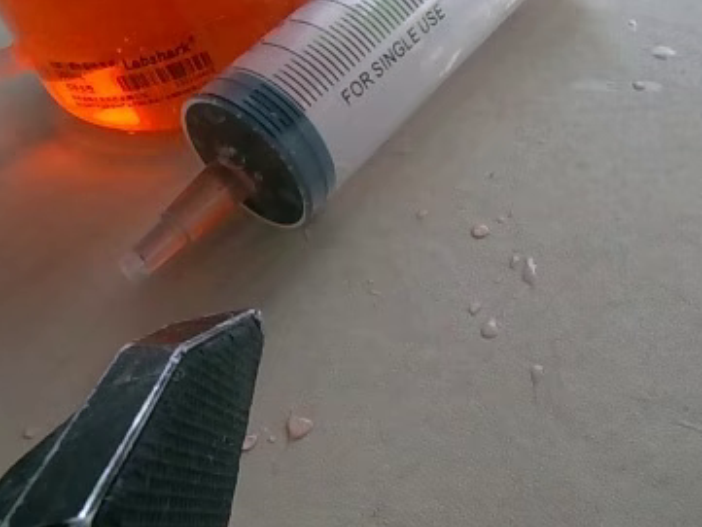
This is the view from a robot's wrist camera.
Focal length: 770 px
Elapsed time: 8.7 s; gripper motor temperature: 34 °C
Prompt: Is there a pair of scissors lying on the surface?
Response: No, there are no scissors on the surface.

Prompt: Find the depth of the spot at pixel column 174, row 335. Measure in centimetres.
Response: Roughly 9.1 cm.

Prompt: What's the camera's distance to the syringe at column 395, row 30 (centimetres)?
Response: The depth is 20.6 cm.

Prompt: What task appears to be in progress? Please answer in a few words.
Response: Handling a syringe.

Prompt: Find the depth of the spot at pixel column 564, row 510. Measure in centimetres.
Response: Looks like 14.8 cm.

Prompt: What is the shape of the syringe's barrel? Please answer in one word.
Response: Cylindrical

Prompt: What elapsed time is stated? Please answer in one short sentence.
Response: The stated elapsed time is 8.7 s.

